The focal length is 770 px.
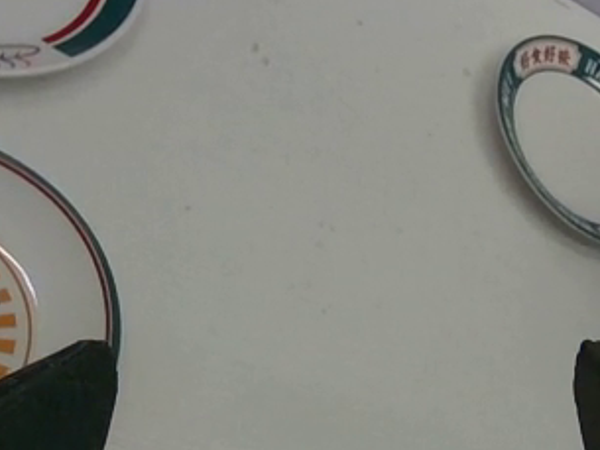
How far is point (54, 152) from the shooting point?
0.436 metres

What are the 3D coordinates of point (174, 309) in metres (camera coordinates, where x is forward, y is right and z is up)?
(0.424, -0.068, -0.046)

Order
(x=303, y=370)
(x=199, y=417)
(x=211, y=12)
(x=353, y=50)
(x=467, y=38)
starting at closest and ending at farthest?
(x=199, y=417), (x=303, y=370), (x=211, y=12), (x=353, y=50), (x=467, y=38)

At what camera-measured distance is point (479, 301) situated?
0.513 m

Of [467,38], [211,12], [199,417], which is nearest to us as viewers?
[199,417]

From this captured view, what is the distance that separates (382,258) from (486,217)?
0.332 ft

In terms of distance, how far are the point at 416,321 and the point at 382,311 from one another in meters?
0.024

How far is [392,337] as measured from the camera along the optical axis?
18.62 inches

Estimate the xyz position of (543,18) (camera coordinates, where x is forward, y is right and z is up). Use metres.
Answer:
(0.678, 0.218, 0.184)

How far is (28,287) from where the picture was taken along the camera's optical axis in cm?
39.6

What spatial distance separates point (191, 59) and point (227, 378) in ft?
0.676

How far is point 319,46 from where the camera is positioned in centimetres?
55.1

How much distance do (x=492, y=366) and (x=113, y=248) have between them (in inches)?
9.88

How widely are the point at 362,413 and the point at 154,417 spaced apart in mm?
121

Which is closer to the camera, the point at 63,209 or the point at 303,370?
the point at 63,209

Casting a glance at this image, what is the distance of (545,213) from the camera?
57.7cm

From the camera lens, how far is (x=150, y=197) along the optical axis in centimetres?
44.7

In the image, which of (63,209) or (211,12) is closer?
(63,209)

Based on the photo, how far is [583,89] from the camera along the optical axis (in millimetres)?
654

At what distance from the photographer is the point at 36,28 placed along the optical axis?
460mm

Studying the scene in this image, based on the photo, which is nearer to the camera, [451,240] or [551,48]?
[451,240]

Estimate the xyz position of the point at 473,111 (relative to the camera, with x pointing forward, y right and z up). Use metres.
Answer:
(0.590, 0.134, 0.088)

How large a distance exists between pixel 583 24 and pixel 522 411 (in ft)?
1.296
